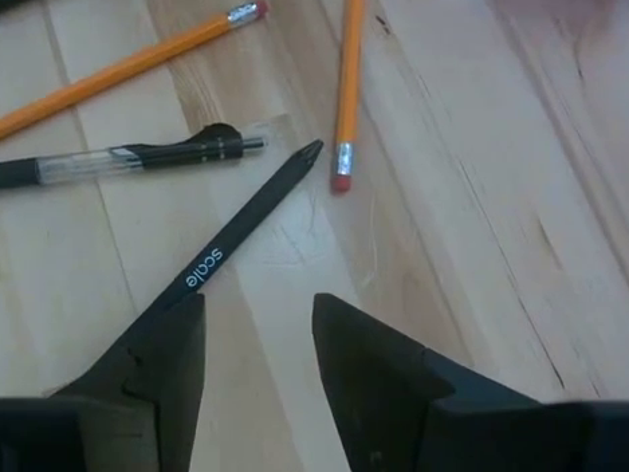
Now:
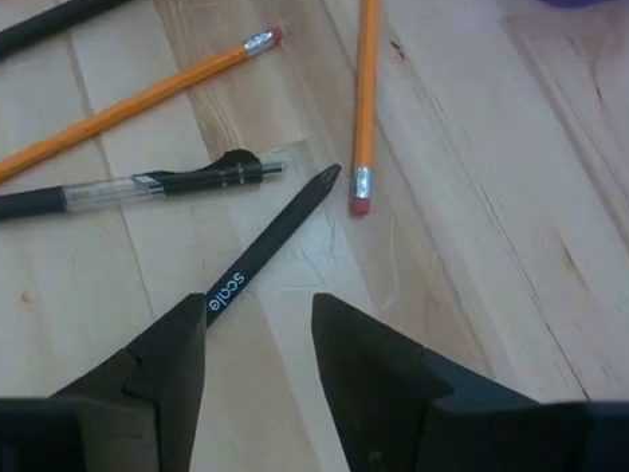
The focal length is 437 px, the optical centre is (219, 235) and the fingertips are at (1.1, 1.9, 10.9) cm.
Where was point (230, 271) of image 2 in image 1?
[208, 248]
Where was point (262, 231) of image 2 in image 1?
[241, 207]
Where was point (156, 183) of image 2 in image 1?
[134, 156]
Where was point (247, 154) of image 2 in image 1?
[228, 129]
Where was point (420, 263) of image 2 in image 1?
[400, 241]
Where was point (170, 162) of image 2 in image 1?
[149, 135]
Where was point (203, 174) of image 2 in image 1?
[182, 148]
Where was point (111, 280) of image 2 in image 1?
[87, 256]
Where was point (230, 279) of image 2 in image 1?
[207, 255]
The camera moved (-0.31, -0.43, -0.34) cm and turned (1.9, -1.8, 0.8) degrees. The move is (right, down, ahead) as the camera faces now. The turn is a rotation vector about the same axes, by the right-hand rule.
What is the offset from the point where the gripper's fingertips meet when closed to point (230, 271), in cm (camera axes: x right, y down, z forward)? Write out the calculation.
Same point in image 1: (208, 248)
Lens distortion: small
Without the rotation = (208, 248) rotated by (-1.9, 1.8, -0.8) degrees = (222, 263)
Parallax in x = 222 - 230 = -8 px, too small to triangulate
Estimated depth ≈ 17.4 cm
Right of the camera = (x - centre x) × depth / focal length = (230 - 219) × 17.4 / 437 = 0.4 cm
Down from the camera = (y - centre y) × depth / focal length = (271 - 235) × 17.4 / 437 = 1.4 cm
Offset = (right, down, depth) - fingertips = (0.4, 1.4, 17.4) - (1.1, 1.9, 10.9) = (-0.7, -0.5, 6.5) cm
Between the fingers? no
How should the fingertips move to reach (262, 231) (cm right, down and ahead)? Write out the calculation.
Same point in image 1: (241, 207)
Lens distortion: small
Without the rotation = (241, 207) rotated by (-1.9, 1.8, -0.8) degrees = (254, 221)
Parallax in y = 221 - 231 = -10 px
Pixels from centre = 221 - 235 = -14 px
Depth = (focal length × move down - pixels from centre × move ahead) / parallax = (437 × (-0.43) - (-14) × (-0.34)) / (-10) = (-187.91 - 4.76) / (-10) = -192.67 / (-10) = 19.3 cm
Right of the camera = (x - centre x) × depth / focal length = (262 - 219) × 19.3 / 437 = 1.9 cm
Down from the camera = (y - centre y) × depth / focal length = (231 - 235) × 19.3 / 437 = -0.2 cm
Offset = (right, down, depth) - fingertips = (1.9, -0.2, 19.3) - (1.1, 1.9, 10.9) = (0.8, -2.1, 8.4) cm
Between the fingers? no
